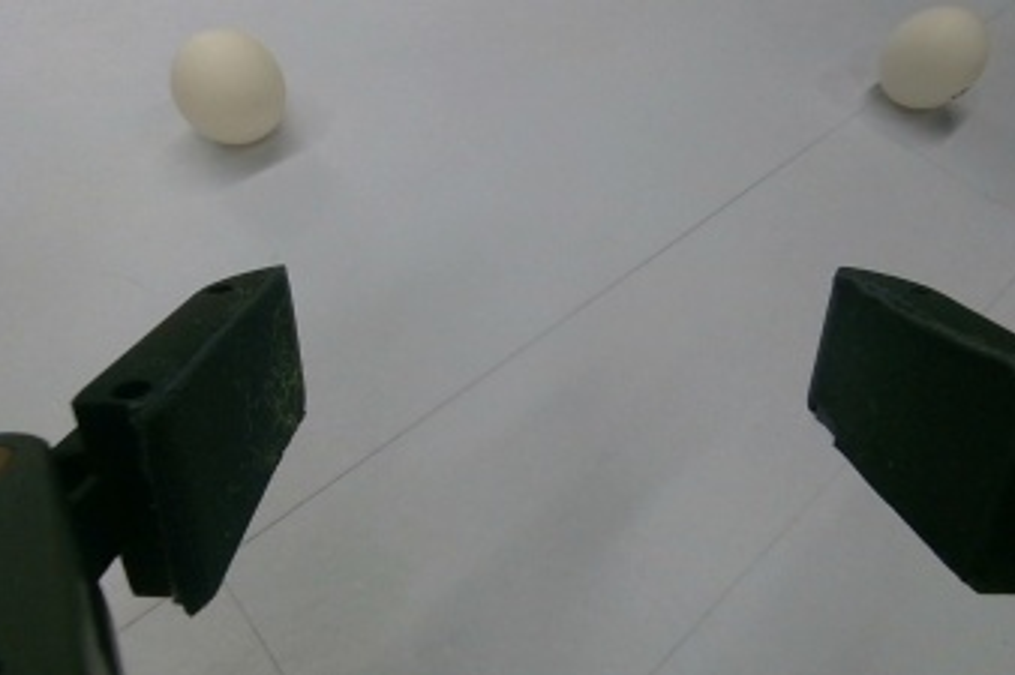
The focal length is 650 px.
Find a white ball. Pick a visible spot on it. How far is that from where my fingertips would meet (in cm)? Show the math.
Where the fingertips would meet: at (544, 332), depth ≈ 10.8 cm
White ball: at (226, 73), depth ≈ 22.7 cm
Ahead = object depth − fingertip depth = 22.7 − 10.8 = 11.9 cm
Right of the fingertips ≈ -10.6 cm
Down from the fingertips ≈ -9.6 cm
Straight-line distance = √(ahead² + right² + down²) = √(11.9² + (-10.6)² + (-9.6)²) = 18.6 cm
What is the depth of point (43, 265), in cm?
21.4
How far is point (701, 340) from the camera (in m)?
0.214
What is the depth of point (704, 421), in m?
0.198
